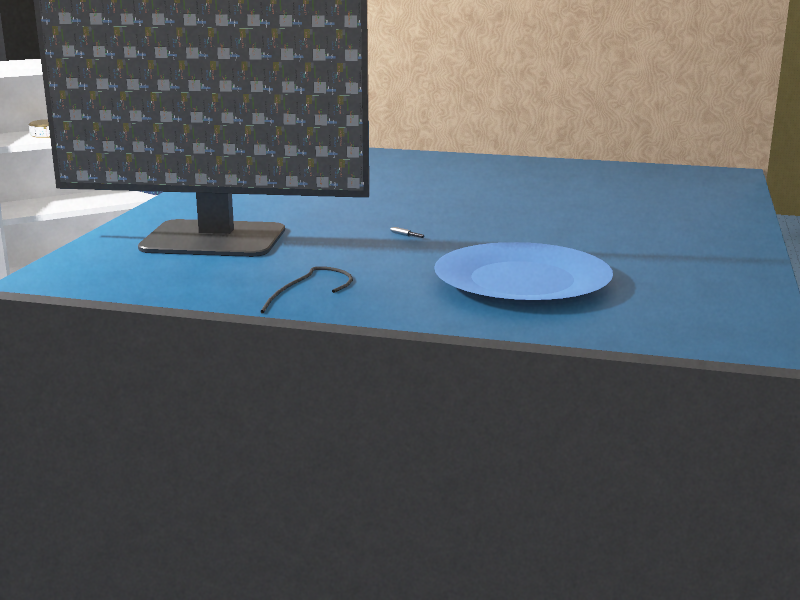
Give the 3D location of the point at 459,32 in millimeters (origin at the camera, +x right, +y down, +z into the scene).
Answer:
(132, -595, 2291)

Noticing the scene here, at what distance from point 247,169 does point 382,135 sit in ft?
2.538

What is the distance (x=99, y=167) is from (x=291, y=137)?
0.334 meters

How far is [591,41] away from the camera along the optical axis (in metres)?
2.227

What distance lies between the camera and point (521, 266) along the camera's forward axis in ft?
5.261

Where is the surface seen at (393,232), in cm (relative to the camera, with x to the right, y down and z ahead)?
(-1.1, -11.7, 178.1)

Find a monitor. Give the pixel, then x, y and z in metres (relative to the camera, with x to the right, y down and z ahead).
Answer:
[208, 106], at (-0.309, -0.313, 1.663)

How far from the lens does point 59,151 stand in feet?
5.639

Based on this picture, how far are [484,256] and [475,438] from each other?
0.710 metres

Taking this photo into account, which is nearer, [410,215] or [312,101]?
[312,101]

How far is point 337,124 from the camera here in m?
1.650

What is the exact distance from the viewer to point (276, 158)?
1681 mm

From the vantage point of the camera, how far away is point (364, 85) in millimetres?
1624

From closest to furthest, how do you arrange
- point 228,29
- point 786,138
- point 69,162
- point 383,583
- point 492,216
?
point 383,583 < point 228,29 < point 69,162 < point 492,216 < point 786,138

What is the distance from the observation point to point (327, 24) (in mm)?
1596

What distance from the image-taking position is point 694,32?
85.37 inches

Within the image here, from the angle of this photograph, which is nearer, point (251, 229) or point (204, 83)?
point (204, 83)

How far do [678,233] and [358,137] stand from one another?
582mm
